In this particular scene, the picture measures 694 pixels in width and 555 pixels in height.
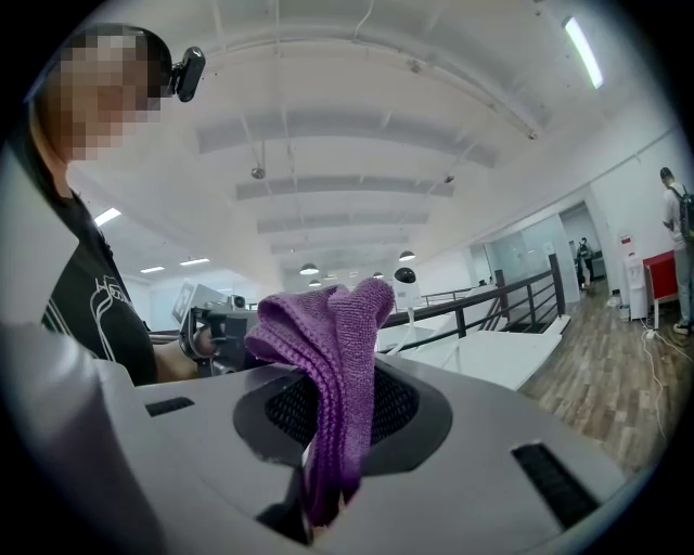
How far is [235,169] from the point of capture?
2.420 meters

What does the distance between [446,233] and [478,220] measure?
129.9 centimetres

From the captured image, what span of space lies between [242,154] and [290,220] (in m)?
2.534

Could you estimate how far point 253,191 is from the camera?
316.3 cm

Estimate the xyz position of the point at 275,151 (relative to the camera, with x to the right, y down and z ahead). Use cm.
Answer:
(-120.2, -209.6, 228.3)

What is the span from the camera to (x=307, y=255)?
668.8cm

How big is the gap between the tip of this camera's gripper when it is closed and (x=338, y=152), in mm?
3503

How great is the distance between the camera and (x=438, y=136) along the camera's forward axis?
2.252 meters

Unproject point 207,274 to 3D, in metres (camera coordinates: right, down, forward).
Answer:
(-4.763, 0.027, 4.641)

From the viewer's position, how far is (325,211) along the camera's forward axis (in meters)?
4.653

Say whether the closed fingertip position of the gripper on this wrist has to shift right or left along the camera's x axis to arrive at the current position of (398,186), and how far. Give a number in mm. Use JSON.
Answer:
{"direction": "right", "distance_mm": 1335}

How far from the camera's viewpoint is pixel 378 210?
193.35 inches

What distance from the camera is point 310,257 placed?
6.903 metres

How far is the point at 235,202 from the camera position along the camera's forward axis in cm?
318.7

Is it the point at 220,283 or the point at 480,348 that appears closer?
the point at 480,348

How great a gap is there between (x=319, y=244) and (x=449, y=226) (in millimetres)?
4578

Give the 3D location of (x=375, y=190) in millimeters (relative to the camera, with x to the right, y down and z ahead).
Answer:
(712, -2051, 3724)

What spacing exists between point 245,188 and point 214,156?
118.8cm

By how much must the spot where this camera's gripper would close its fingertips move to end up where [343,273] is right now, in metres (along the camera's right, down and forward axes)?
(-0.161, -0.069, 7.977)

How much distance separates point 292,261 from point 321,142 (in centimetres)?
529.4

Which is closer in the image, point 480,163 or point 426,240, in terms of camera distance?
point 480,163

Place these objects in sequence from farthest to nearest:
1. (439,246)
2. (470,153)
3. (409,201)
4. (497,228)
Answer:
1. (439,246)
2. (409,201)
3. (497,228)
4. (470,153)

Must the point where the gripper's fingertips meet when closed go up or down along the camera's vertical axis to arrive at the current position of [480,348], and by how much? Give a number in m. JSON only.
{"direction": "down", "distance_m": 0.381}

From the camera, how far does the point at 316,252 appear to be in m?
6.593

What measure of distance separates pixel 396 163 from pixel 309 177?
6.334 feet

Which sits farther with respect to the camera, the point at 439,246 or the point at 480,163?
the point at 439,246

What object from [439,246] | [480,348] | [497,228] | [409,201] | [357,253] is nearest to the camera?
[480,348]
